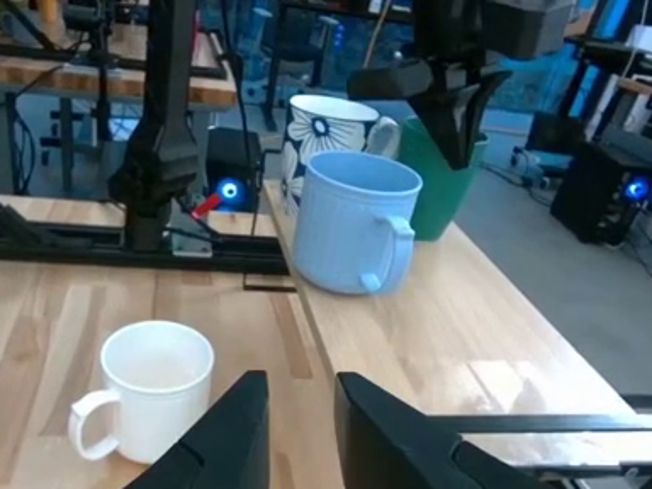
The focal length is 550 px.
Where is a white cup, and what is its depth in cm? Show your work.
Position in the image: (157, 359)
Endpoints: (117, 450), (182, 324)
Size in pixels = sqrt((182 - 117)^2 + (450 - 324)^2) = 142 px
Actual size ≈ 11.1 cm
Depth = focal length * actual size / size in pixels = 550 * 11.1 / 142 = 43.0 cm
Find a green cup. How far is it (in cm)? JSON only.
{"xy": [447, 182], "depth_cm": 50.9}
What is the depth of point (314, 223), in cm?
40.0
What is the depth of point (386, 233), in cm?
37.7
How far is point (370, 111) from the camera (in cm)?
49.5
